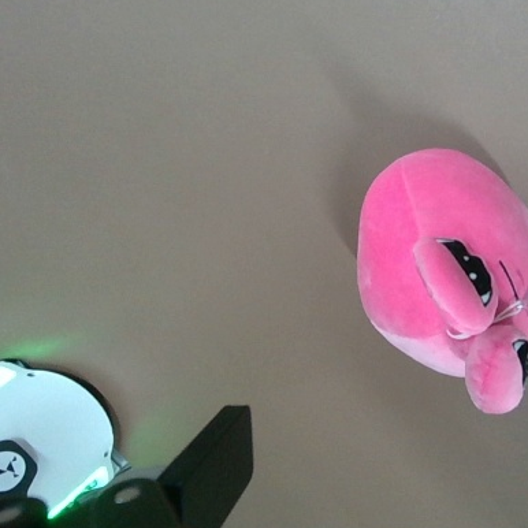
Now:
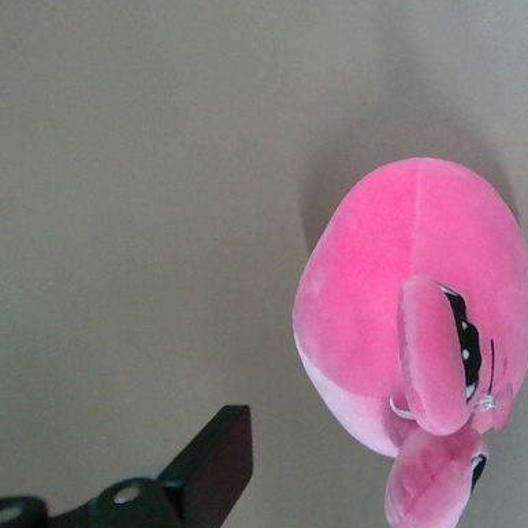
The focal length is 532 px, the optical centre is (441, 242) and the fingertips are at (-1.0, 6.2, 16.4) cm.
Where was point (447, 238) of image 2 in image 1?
[438, 205]
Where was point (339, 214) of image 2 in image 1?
[362, 223]
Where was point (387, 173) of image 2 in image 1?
[381, 180]
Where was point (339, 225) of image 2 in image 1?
[365, 231]
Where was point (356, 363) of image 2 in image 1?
[414, 317]
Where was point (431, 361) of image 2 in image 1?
[445, 287]
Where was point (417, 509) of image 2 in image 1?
[488, 388]
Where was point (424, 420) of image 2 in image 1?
[460, 327]
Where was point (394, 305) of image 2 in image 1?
[418, 267]
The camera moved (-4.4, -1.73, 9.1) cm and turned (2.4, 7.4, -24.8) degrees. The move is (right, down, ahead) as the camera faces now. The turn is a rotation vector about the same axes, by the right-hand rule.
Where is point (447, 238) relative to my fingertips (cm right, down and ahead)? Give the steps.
Same point in image 1: (438, 205)
Lens distortion: small
Corrected for the turn = (438, 205) rotated by (-2.4, -7.4, 24.8) degrees = (382, 214)
Disparity in x = 382 − 447 = -65 px
Pixels from centre = 382 − 441 = -59 px
Depth = (focal length × move right − pixels from centre × move ahead) ÷ disparity = (532 × (-4.4) − (-59) × 9.1) ÷ (-65) = (-2340.8 − (-536.9)) ÷ (-65) = -1803.9 ÷ (-65) = 27.8 cm
Right of the camera = (x − centre x) × depth ÷ focal length = (447 − 441) × 27.8 ÷ 532 = 0.3 cm
Down from the camera = (y − centre y) × depth ÷ focal length = (238 − 242) × 27.8 ÷ 532 = -0.2 cm
From the fingertips = (right, down, depth) − fingertips = (0.3, -0.2, 27.8) − (-1.0, 6.2, 16.4) = (1.3, -6.4, 11.4) cm
Between the fingers? no
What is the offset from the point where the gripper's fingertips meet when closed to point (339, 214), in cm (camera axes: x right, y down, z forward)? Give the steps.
Same point in image 1: (362, 223)
Lens distortion: small
Corrected for the turn = (362, 223) rotated by (-2.4, -7.4, 24.8) degrees = (303, 197)
Disparity in x = 303 − 339 = -36 px
Pixels from centre = 303 − 441 = -138 px
Depth = (focal length × move right − pixels from centre × move ahead) ÷ disparity = (532 × (-4.4) − (-138) × 9.1) ÷ (-36) = (-2340.8 − (-1255.8)) ÷ (-36) = -1085 ÷ (-36) = 30.1 cm
Right of the camera = (x − centre x) × depth ÷ focal length = (339 − 441) × 30.1 ÷ 532 = -5.8 cm
Down from the camera = (y − centre y) × depth ÷ focal length = (214 − 242) × 30.1 ÷ 532 = -1.6 cm
From the fingertips = (right, down, depth) − fingertips = (-5.8, -1.6, 30.1) − (-1.0, 6.2, 16.4) = (-4.8, -7.8, 13.7) cm
Between the fingers? no
